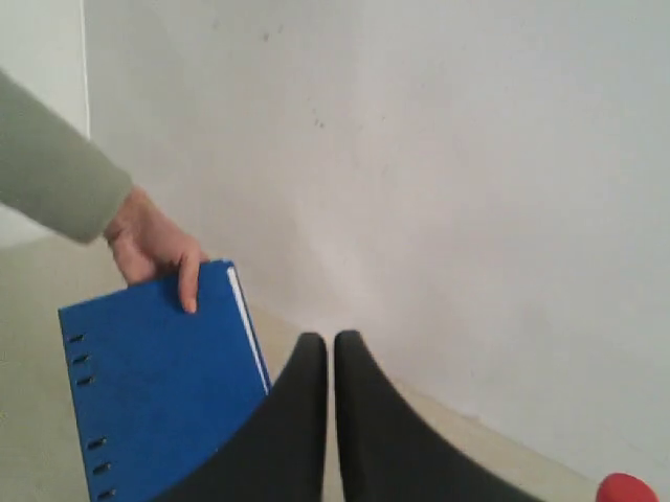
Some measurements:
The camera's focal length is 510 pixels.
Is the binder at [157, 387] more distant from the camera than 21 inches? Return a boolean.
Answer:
False
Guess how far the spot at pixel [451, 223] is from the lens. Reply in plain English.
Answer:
The spot at pixel [451, 223] sits 24.4 inches from the camera.
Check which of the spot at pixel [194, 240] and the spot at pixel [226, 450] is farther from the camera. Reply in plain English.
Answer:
Of the spot at pixel [194, 240] and the spot at pixel [226, 450], the one sitting further away is the spot at pixel [194, 240].
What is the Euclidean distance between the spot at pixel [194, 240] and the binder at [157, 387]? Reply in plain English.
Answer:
The distance from the spot at pixel [194, 240] to the binder at [157, 387] is 5.4 inches.
